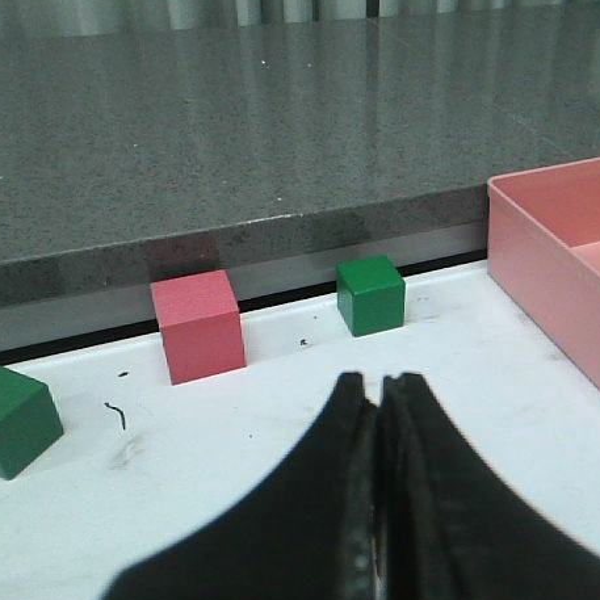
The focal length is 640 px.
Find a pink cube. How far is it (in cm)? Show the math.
Pixel: (196, 305)
Edge pixels: (189, 276), (211, 375)
Apparent size = sqrt((211 - 189)^2 + (375 - 276)^2) = 101 px
Actual size ≈ 8.2 cm
Distance from the camera = focal length * actual size / apparent size = 640 * 8.2 / 101 = 52.0 cm
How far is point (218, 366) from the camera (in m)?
0.52
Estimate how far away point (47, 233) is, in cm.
51.9
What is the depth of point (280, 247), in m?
0.57
